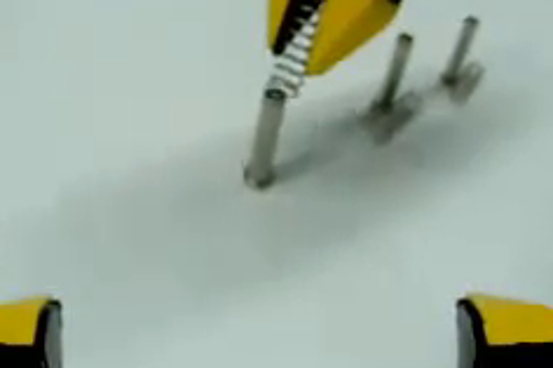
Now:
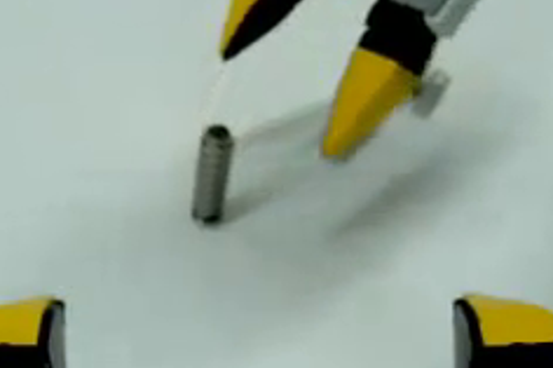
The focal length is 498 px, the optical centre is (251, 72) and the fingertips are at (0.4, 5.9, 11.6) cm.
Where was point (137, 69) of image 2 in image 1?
[183, 51]
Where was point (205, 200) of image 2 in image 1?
[257, 163]
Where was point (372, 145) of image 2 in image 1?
[409, 129]
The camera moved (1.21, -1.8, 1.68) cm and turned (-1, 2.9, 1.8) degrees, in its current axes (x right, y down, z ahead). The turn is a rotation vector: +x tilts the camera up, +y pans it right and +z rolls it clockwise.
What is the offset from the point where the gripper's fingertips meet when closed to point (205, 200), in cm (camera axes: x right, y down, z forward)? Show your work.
In image 1: (257, 163)
Lens distortion: small
Corrected for the turn = (257, 163) rotated by (1, -2.9, -1.8) degrees = (235, 154)
Disparity in y = 154 − 200 = -46 px
Pixels from centre = 154 − 72 = 82 px
Depth = (focal length × move down − pixels from centre × move ahead) / disparity = (498 × (-1.8) − 82 × 1.68) / (-46) = (-896.4 − 137.76) / (-46) = -1034.16 / (-46) = 22.5 cm
Right of the camera ≈ -2.2 cm
Down from the camera ≈ 5.9 cm
From the fingertips = (right, down, depth) − fingertips = (-2.2, 5.9, 22.5) − (0.4, 5.9, 11.6) = (-2.6, 0.0, 10.9) cm
Is that point where the fingertips would close? no
